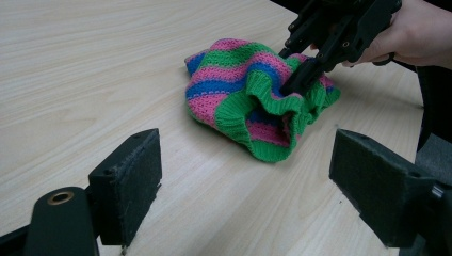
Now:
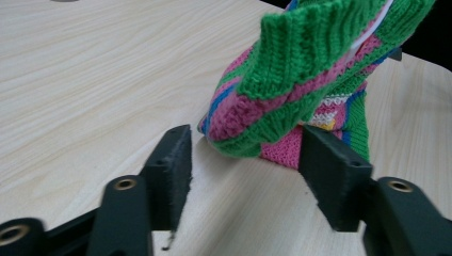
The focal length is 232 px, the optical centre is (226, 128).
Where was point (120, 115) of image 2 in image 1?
[162, 66]
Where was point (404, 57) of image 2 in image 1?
[390, 63]
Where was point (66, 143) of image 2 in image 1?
[126, 76]
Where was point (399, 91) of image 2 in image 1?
[377, 85]
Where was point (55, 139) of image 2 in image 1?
[118, 72]
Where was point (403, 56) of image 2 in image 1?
[390, 62]
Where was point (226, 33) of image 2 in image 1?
[244, 24]
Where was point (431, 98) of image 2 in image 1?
[401, 94]
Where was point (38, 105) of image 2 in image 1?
[105, 50]
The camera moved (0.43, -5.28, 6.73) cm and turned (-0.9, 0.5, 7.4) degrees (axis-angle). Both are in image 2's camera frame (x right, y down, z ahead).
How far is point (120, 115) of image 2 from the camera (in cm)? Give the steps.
In image 1: (162, 66)
Lens distortion: small
Without the rotation = (162, 66) rotated by (0.9, -0.5, -7.4) degrees = (152, 71)
Parallax in y = 71 − 115 = -44 px
Pixels from centre = 71 − 128 = -57 px
Depth = (focal length × move down − pixels from centre × move ahead) / parallax = (232 × (-5.28) − (-57) × 6.73) / (-44) = (-1224.96 − (-383.61)) / (-44) = -841.35 / (-44) = 19.1 cm
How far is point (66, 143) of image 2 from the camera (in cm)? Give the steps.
In image 1: (126, 76)
Lens distortion: small
Without the rotation = (126, 76) rotated by (0.9, -0.5, -7.4) degrees = (117, 86)
Parallax in y = 86 − 143 = -57 px
Pixels from centre = 86 − 128 = -42 px
Depth = (focal length × move down − pixels from centre × move ahead) / parallax = (232 × (-5.28) − (-42) × 6.73) / (-57) = (-1224.96 − (-282.66)) / (-57) = -942.3 / (-57) = 16.5 cm
